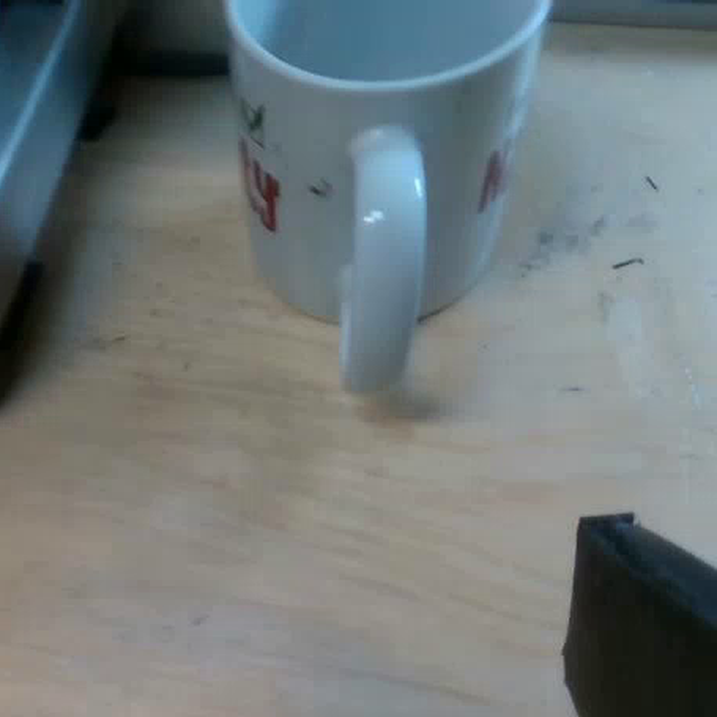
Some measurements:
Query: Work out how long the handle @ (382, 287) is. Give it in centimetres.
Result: 6.6 cm, roughly.
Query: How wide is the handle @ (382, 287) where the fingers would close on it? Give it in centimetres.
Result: 1.6 cm wide.
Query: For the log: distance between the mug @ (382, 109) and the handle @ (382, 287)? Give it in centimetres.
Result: Best guess: 4.2 cm.
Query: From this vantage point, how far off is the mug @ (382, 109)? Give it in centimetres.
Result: Around 22.6 cm.
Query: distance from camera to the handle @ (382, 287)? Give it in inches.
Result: Its depth is about 8.9 in.
